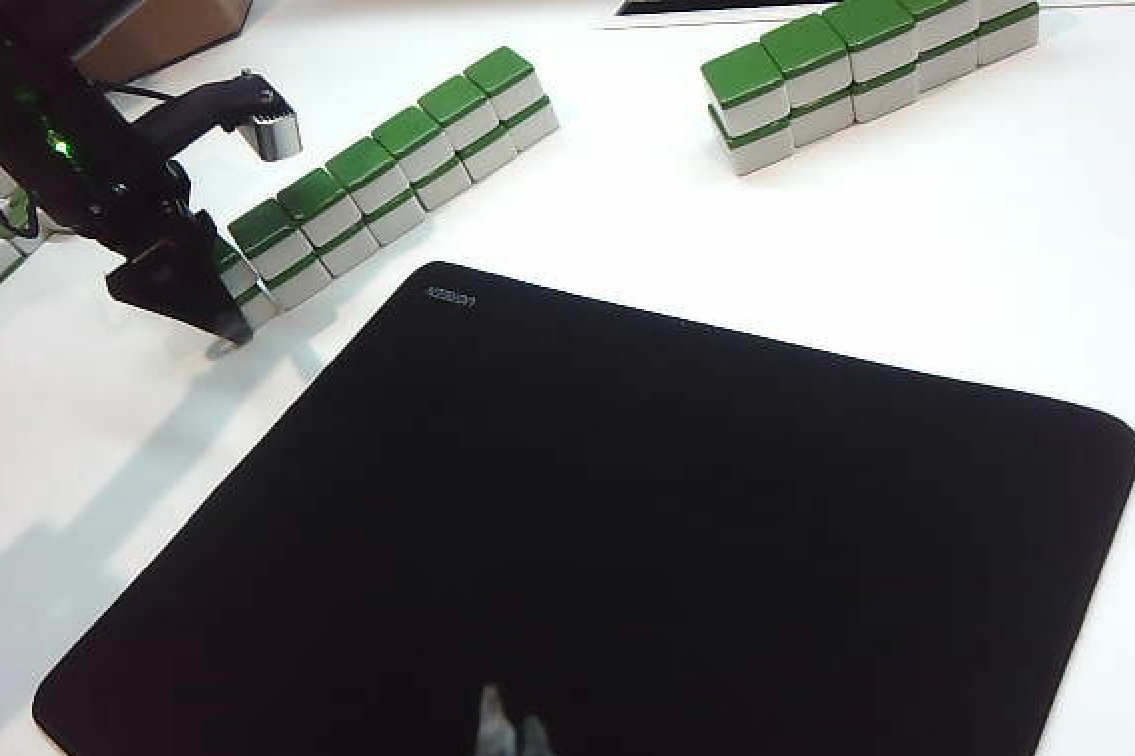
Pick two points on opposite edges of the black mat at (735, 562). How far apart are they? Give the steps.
Real size ≈ 39.5 cm
Edges: (150, 562), (1104, 562)
Apparent size = 1104 - 150 = 954 px
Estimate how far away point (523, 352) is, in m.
0.437
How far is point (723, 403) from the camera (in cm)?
37.5
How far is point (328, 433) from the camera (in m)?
0.445
